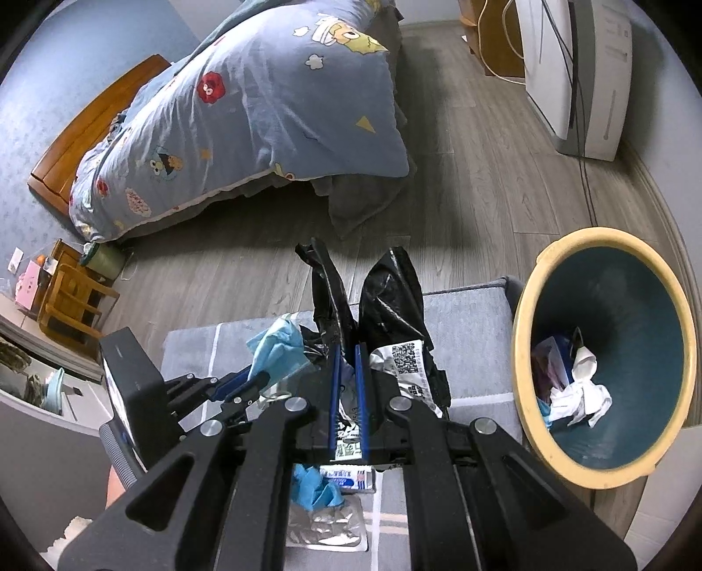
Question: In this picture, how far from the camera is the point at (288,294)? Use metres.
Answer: About 0.650 m.

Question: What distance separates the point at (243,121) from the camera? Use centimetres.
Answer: Looks like 44.2 cm.

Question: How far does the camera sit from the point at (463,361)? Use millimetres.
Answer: I'd estimate 230 mm.

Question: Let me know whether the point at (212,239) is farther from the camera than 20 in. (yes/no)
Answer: yes

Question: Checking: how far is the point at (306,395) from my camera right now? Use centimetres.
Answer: Looks like 8.7 cm.

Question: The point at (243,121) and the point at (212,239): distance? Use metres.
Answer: Around 0.563 m, point to point.

